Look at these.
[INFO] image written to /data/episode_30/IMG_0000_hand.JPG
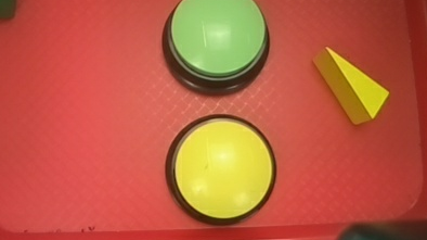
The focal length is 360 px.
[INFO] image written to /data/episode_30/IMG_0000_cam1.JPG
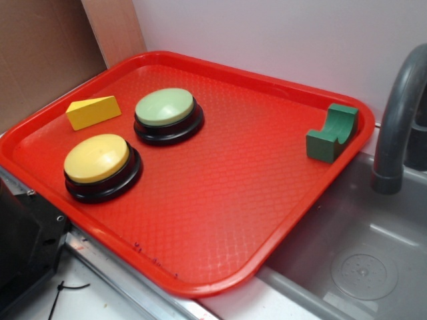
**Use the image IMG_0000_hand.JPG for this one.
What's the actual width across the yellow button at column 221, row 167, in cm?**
7.5 cm

